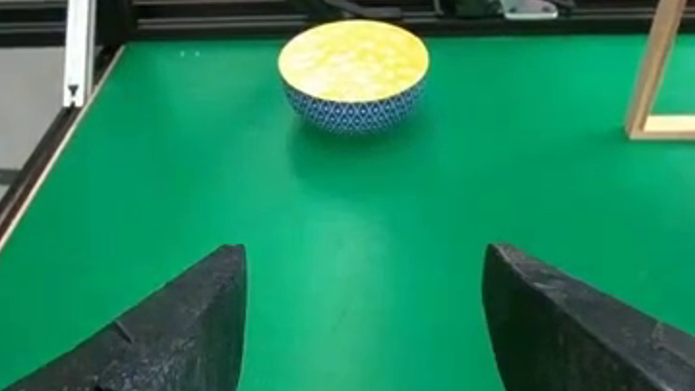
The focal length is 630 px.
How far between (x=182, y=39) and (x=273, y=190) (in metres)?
0.266

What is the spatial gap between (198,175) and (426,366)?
0.785 feet

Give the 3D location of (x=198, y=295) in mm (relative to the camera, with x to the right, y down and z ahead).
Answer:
(-20, 13, 83)

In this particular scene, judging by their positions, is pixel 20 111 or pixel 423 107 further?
pixel 20 111

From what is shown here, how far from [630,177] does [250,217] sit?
0.280 meters

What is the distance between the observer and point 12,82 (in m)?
2.331

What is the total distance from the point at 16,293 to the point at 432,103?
1.172ft

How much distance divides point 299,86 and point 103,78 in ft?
0.794

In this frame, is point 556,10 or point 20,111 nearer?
point 556,10

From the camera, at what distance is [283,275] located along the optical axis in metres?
0.418

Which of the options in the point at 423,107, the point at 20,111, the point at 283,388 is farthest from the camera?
the point at 20,111

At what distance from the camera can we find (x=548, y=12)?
0.623 metres

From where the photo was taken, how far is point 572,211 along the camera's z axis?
1.468 ft

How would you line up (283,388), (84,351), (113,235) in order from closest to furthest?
(84,351), (283,388), (113,235)

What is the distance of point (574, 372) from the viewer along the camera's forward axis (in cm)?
7.9

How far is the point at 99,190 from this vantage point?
0.489 metres

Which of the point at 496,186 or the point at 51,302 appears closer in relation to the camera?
the point at 51,302

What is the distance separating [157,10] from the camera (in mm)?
681

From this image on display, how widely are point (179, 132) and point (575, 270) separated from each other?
335mm

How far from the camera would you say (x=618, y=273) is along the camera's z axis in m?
0.407

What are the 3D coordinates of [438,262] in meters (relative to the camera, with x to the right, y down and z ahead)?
(0.059, 0.043, 0.420)

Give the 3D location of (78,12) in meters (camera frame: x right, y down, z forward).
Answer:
(-0.259, -0.176, 0.590)

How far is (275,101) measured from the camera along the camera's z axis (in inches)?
22.25
